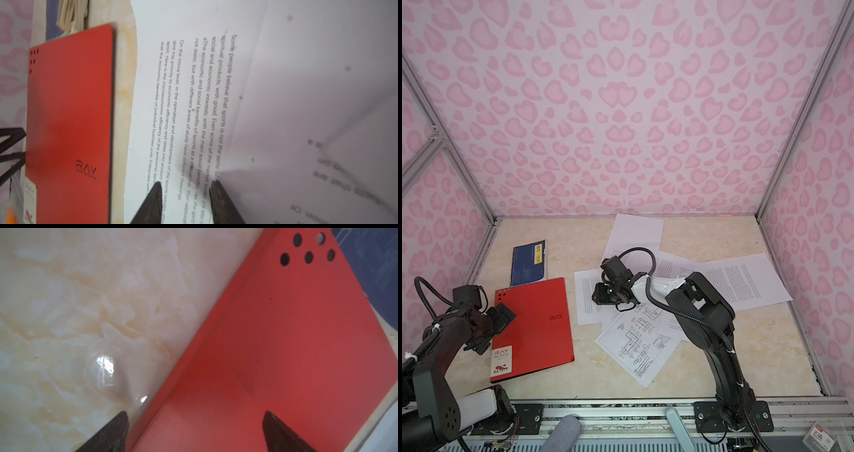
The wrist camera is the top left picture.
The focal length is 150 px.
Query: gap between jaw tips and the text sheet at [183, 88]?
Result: I estimate 6.3 cm.
